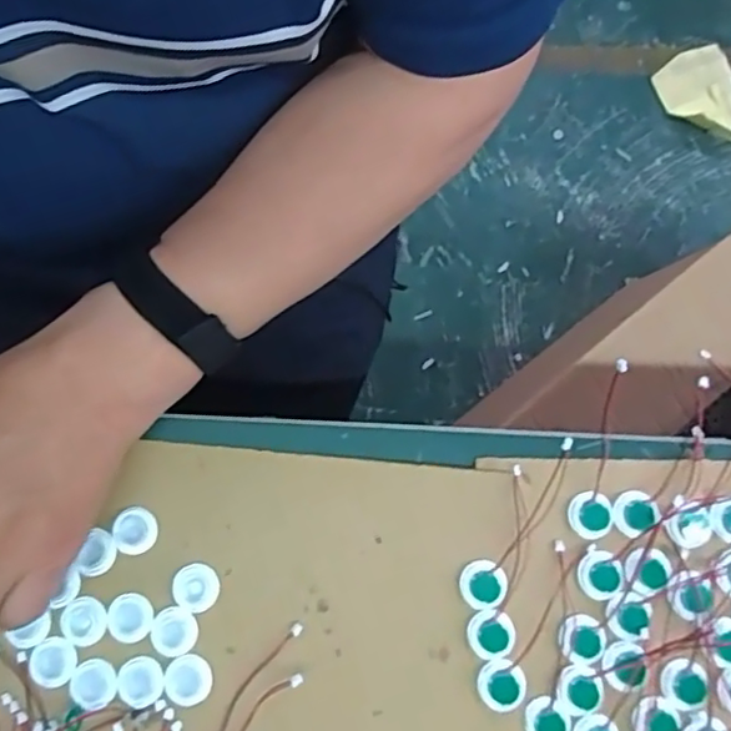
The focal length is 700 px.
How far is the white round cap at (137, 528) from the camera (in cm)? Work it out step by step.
Edges: (134, 506), (134, 555)
True size ~ 2.6 cm
Apparent size = 555 - 506 = 49 px
Depth = focal length * true size / apparent size = 700 * 2.6 / 49 = 37.1 cm
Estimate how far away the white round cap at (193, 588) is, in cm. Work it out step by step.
Edges: (196, 562), (196, 614)
True size ~ 2.6 cm
Apparent size = 614 - 562 = 52 px
Depth = focal length * true size / apparent size = 700 * 2.6 / 52 = 35.0 cm
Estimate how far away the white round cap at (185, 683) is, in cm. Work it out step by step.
Edges: (187, 654), (187, 707)
True size ~ 2.7 cm
Apparent size = 707 - 654 = 53 px
Depth = focal length * true size / apparent size = 700 * 2.7 / 53 = 35.7 cm
